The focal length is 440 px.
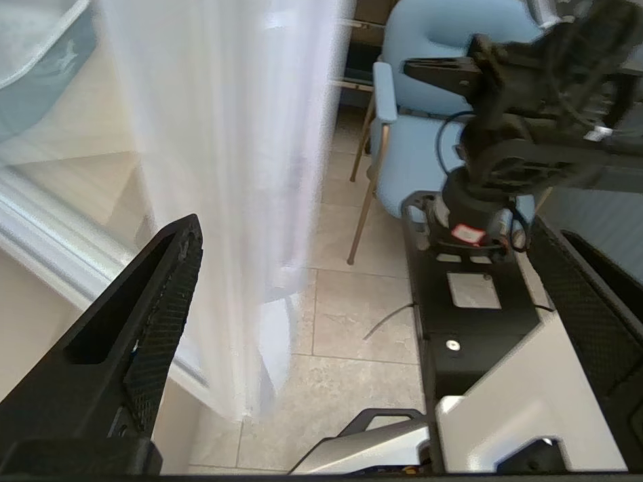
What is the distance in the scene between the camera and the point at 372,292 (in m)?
1.580

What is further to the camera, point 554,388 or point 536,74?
point 536,74

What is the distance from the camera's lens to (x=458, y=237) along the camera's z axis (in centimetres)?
57.9

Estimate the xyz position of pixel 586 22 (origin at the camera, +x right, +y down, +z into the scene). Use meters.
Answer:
(0.220, -0.181, 0.360)

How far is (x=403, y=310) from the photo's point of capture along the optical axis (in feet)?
5.081

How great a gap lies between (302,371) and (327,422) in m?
0.167

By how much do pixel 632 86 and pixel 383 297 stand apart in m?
1.226

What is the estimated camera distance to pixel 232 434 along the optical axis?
1155 millimetres

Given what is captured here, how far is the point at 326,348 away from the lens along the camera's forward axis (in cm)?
141.1

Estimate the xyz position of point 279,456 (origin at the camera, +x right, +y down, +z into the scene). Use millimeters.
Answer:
(-112, 580, 1184)

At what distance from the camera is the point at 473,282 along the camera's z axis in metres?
0.555

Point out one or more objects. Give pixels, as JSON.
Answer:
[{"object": "door", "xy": [234, 168]}]

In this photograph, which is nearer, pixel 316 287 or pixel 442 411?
pixel 442 411

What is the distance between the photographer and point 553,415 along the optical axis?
0.899 ft

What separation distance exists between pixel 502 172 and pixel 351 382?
1.005 meters

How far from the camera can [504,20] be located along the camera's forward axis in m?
1.387

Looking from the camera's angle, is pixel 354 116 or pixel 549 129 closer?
pixel 549 129

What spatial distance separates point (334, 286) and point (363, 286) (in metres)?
0.111
